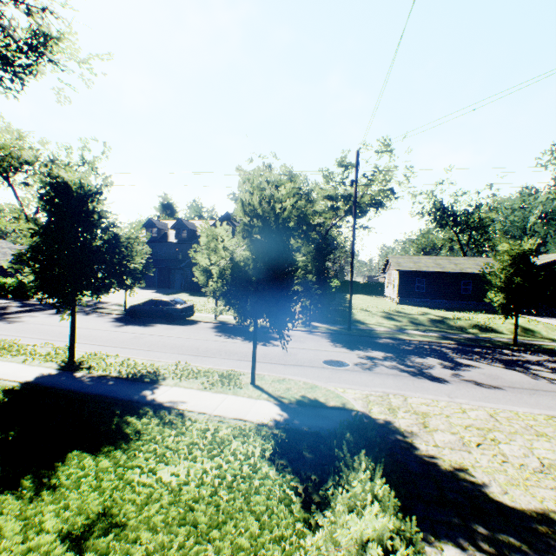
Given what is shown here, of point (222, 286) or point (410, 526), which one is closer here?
point (410, 526)

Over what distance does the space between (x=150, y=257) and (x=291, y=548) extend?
44.0 meters

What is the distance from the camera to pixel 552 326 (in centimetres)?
2227

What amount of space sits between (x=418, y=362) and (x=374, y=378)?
3.51 metres

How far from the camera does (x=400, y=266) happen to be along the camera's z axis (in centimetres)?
3450

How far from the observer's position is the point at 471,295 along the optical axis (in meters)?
32.7

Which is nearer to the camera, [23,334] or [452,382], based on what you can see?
[452,382]

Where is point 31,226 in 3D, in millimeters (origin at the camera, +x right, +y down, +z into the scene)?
(-8804, -1848, 9938)

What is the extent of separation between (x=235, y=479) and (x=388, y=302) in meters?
36.7

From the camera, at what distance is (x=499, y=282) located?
16.5 meters

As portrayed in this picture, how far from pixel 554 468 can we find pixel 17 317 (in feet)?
85.9

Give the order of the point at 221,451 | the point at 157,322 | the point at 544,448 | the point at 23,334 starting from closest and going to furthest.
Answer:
the point at 221,451, the point at 544,448, the point at 23,334, the point at 157,322

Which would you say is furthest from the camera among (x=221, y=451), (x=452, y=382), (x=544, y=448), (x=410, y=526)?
(x=452, y=382)

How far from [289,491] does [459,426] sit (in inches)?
190

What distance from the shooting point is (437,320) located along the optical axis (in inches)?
918

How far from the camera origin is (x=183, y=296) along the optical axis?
32906 mm

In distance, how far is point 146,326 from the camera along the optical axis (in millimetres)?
17594

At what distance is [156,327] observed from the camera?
1747 cm

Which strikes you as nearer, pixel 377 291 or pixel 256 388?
pixel 256 388

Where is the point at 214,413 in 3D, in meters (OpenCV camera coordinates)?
(-1.56, 3.30, 6.79)

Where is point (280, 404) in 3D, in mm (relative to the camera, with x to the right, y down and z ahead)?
(58, 3366, 7402)

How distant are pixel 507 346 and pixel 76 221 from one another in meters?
22.1

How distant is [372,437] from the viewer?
5.37 m
